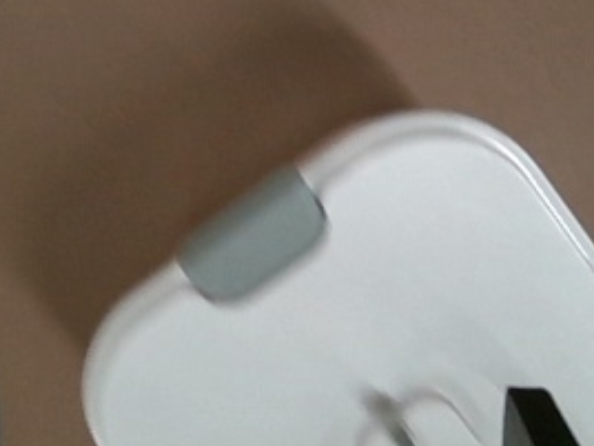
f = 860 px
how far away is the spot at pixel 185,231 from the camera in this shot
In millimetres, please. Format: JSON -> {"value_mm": 537}
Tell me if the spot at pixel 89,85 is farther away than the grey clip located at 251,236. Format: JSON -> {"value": true}
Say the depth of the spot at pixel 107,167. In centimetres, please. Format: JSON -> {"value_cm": 52.2}
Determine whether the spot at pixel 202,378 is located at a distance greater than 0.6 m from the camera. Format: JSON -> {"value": false}
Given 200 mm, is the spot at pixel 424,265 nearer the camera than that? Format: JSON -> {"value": false}
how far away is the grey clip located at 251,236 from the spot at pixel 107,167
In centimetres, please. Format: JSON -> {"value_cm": 18.2}
